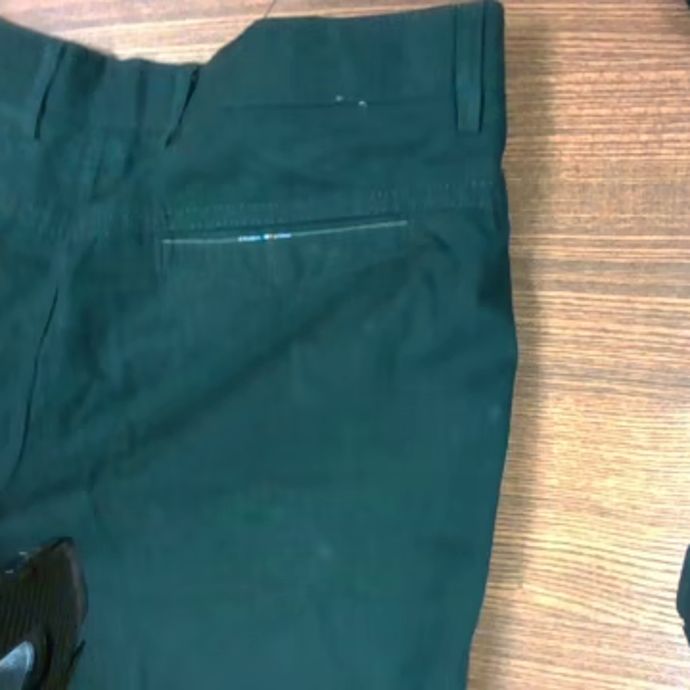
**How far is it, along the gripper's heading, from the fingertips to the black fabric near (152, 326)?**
Around 219 mm to go.

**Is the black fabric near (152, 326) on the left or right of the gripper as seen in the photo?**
Left, as far as I can tell.

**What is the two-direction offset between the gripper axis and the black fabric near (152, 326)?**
Move 125 mm left and 52 mm down.

